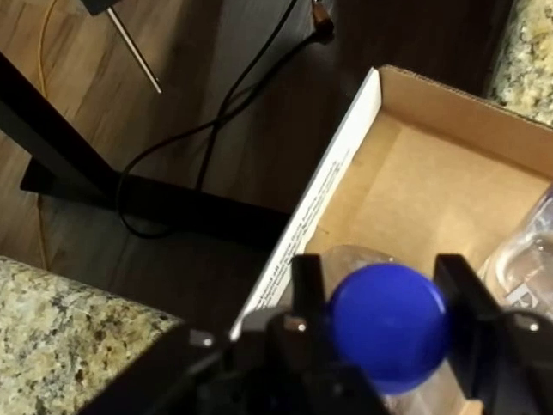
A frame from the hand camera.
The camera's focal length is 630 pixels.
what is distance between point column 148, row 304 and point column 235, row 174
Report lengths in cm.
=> ~32.0 cm
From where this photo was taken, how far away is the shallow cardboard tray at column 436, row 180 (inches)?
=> ~13.8 in
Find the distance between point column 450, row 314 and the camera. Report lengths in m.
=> ~0.151 m
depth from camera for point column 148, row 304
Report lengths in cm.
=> ~124.2 cm
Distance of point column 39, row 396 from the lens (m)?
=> ~0.336 m
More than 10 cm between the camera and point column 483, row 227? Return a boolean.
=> True
